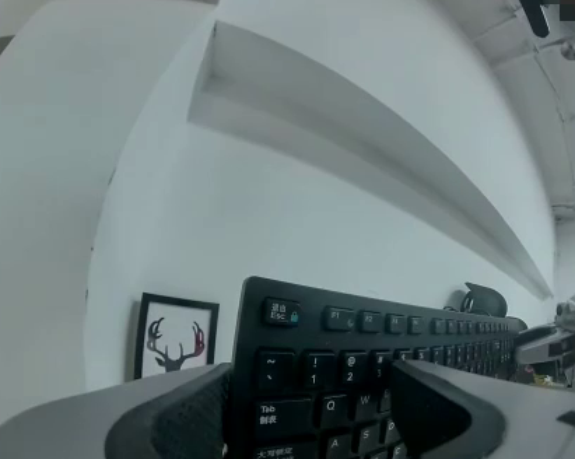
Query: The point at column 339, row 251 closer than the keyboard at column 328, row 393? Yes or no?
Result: no
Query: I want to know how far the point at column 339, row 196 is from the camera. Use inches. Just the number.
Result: 22.2
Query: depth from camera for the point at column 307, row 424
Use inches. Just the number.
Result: 3.0
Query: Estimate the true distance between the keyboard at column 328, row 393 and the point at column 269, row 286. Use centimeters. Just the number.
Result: 6.2
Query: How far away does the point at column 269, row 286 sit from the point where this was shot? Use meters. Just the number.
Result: 0.095
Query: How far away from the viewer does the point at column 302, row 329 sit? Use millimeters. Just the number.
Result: 91
